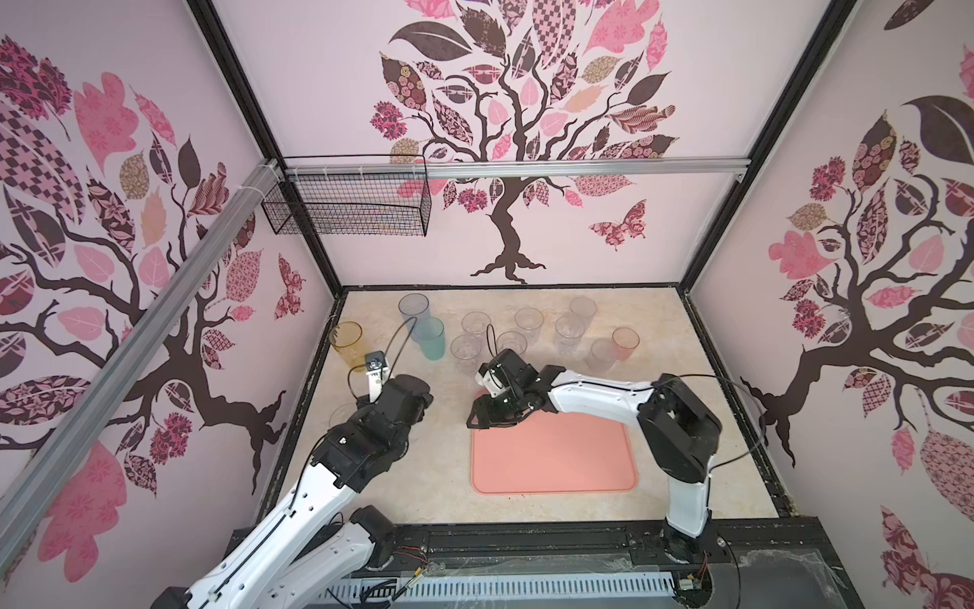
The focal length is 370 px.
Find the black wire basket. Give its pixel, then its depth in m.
(398, 204), 0.815 m
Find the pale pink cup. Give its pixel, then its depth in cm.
(603, 350), 98.8 cm
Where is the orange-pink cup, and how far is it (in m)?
(626, 340), 1.006 m
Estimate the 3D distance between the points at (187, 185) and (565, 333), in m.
0.919
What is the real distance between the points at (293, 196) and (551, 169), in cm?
67.4
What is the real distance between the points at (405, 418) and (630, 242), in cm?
92.4
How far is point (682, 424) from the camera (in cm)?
53.0
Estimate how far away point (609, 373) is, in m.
1.018
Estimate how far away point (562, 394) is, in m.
0.625
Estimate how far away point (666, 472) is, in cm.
53.2
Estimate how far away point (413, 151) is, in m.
0.923
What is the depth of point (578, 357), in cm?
106.5
